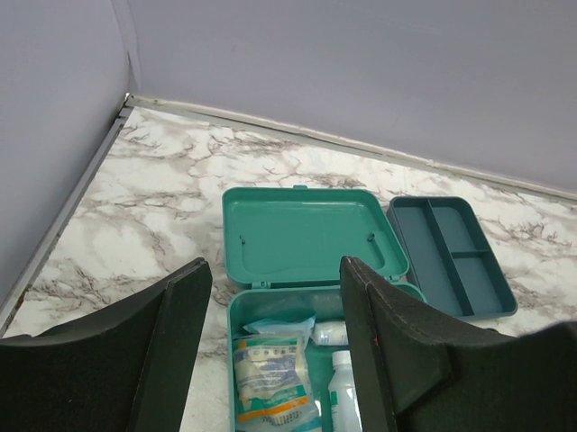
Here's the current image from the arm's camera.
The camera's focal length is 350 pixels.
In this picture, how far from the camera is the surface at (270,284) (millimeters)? It's about 361 millimeters away.
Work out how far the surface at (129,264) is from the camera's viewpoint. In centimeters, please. Estimated at 47.3 centimeters.
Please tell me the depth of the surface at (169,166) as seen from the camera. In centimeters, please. Around 57.6 centimeters.
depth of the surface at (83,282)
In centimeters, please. The camera is 44.9 centimeters from the surface at (83,282).
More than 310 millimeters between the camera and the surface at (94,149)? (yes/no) Yes
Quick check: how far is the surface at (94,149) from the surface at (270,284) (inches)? That's roughly 16.5 inches.
